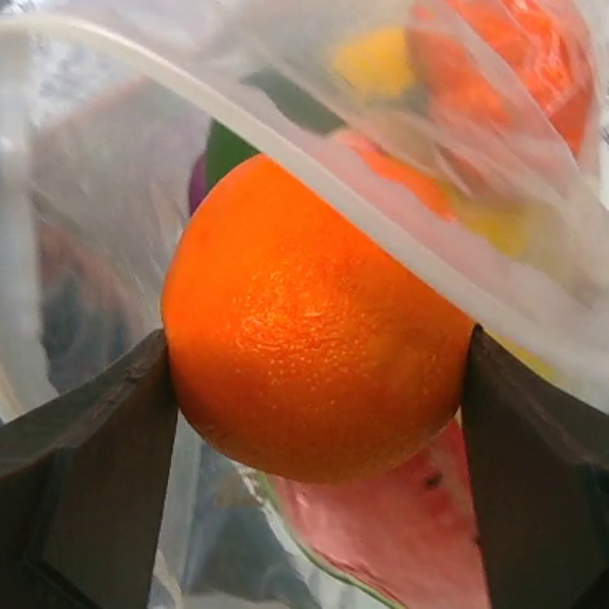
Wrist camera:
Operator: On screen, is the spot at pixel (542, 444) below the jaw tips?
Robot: yes
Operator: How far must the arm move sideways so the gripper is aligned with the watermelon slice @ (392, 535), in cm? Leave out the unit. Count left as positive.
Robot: -1.8
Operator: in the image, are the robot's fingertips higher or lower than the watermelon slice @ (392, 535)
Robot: higher
